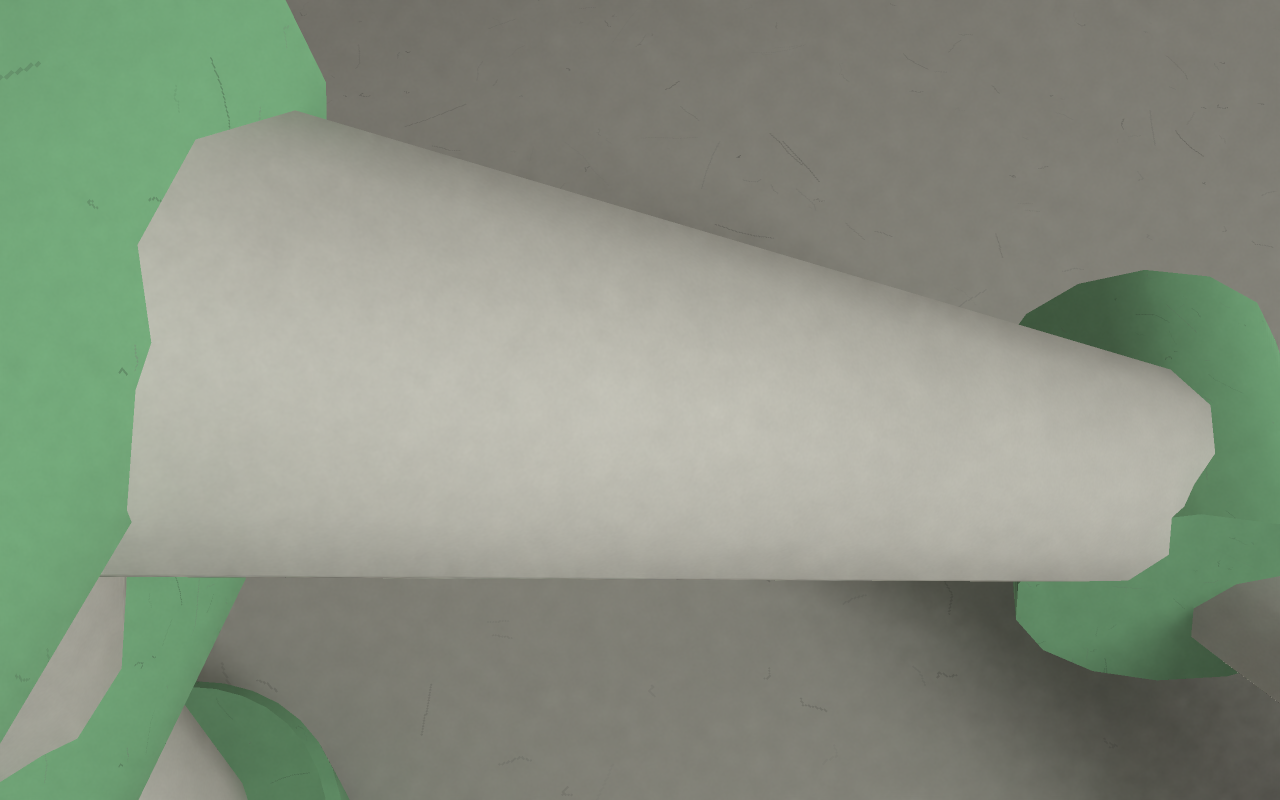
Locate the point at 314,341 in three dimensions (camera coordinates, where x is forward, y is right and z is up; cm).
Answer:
(12.8, -4.0, 0.7)

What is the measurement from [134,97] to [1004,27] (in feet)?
2.309

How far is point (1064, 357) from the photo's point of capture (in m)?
0.260

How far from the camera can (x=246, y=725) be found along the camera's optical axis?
34.1 cm

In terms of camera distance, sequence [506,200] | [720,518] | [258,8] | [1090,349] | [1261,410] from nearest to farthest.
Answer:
[258,8] → [506,200] → [720,518] → [1090,349] → [1261,410]

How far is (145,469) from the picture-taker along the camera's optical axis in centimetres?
12.1

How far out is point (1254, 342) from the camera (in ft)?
1.087

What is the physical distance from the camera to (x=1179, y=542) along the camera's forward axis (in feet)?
0.955

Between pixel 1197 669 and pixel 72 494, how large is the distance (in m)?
0.342

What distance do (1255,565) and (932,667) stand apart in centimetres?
13.1

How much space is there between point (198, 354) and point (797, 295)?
10.9 cm

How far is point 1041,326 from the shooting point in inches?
14.13

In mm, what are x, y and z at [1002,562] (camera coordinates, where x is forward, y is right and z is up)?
(252, 88, -39)

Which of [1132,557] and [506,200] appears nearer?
[506,200]

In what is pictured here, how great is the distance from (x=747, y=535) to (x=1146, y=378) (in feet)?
0.532

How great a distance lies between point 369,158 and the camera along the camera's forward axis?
0.474 feet

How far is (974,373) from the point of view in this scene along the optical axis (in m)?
0.223

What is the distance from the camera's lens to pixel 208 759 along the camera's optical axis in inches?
11.27

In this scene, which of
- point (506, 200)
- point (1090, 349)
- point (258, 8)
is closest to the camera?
point (258, 8)

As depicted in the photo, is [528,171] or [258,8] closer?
[258,8]

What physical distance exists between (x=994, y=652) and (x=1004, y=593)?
28 mm

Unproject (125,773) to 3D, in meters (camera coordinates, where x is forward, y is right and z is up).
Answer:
(0.217, -0.108, -0.078)
